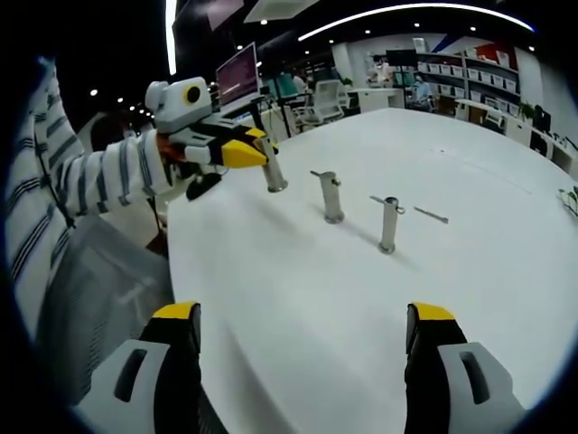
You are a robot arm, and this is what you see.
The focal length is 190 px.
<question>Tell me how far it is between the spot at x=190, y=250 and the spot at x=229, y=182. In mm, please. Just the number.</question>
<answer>228</answer>
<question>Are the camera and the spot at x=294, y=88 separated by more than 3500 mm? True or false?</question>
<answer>false</answer>
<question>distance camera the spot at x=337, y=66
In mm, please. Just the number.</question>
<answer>4229</answer>
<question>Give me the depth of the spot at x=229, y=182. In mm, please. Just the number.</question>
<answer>451</answer>
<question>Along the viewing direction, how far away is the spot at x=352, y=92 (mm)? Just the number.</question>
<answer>2866</answer>
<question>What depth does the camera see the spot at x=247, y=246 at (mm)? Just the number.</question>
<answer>250</answer>
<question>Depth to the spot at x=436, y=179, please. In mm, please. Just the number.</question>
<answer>267</answer>
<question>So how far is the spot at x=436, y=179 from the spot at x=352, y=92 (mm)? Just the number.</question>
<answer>3565</answer>
